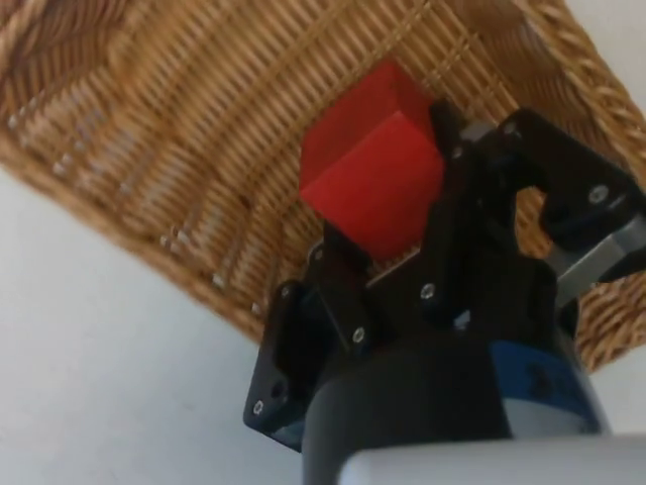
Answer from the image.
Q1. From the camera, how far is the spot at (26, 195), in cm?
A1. Around 31.5 centimeters.

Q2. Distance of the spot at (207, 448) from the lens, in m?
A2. Close to 0.446 meters.

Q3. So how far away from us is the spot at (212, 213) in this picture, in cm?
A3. 28.8 centimeters, roughly.

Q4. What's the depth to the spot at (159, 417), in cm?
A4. Roughly 42.3 centimeters.

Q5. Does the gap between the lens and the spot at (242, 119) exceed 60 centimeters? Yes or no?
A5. No.

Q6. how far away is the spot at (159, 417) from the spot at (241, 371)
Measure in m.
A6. Estimated: 0.073 meters.

